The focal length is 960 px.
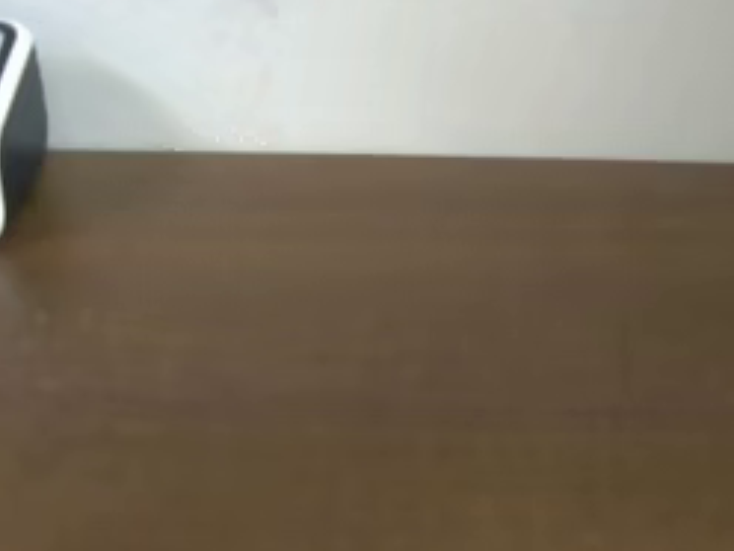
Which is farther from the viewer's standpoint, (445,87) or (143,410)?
(445,87)

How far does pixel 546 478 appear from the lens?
1.167 ft

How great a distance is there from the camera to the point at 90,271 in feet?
1.630

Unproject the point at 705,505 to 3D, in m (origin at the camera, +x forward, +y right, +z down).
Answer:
(0.340, 0.124, 0.084)

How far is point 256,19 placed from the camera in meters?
0.583

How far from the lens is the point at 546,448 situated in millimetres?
369

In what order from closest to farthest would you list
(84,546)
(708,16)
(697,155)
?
(84,546) < (708,16) < (697,155)

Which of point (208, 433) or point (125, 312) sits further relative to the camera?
point (125, 312)

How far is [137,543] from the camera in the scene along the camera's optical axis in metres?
0.334

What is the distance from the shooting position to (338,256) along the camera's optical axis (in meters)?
0.505

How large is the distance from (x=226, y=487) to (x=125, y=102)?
33.5cm

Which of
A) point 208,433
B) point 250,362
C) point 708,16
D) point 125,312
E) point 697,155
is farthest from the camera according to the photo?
point 697,155

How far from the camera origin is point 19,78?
0.533 m

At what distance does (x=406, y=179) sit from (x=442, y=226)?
6.7cm

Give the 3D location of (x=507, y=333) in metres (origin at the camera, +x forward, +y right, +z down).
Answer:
(0.441, 0.066, 0.027)

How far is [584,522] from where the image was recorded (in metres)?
0.335

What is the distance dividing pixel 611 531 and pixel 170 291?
0.810ft

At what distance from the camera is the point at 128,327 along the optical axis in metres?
0.452

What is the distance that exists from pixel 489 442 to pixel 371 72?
0.964 feet

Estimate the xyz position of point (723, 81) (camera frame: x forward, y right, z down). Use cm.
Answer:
(57.6, 22.2, -12.0)

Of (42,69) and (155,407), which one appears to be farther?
(42,69)

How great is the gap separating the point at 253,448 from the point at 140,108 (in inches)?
12.38

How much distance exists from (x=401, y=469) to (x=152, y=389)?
115mm
